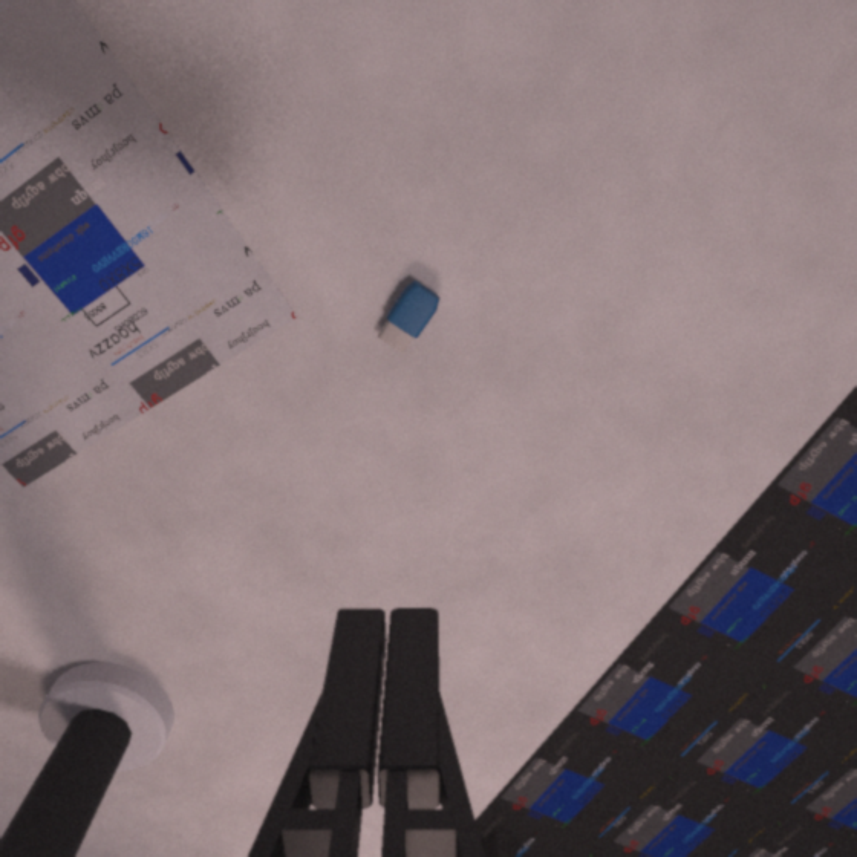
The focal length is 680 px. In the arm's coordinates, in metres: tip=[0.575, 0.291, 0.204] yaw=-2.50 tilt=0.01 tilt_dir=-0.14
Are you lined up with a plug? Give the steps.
Plug: pixel (409, 316)
Where the gripper would land: (416, 322)
Error right in the image ≈ -0.003 m
Error up in the image ≈ 0.004 m
Image right, in the arm's axes = (cos(yaw), sin(yaw)) = (cos(-2.50), sin(-2.50)) = (-0.801, -0.598)
Image up, in the arm's axes = (-sin(yaw), cos(yaw)) = (0.598, -0.801)
Move = error right · image right + error up · image up = -0.003 · (-0.801, -0.598) + 0.004 · (0.598, -0.801) = (0.005, -0.001) m
Goal = tip + move = (0.575, 0.291) + (0.005, -0.001) = (0.580, 0.290) m
Distance to move = √(0.005² + (-0.001)²) = 0.005 m
Lined up (within 0.02 m)? 0.005 < 0.02, so yes
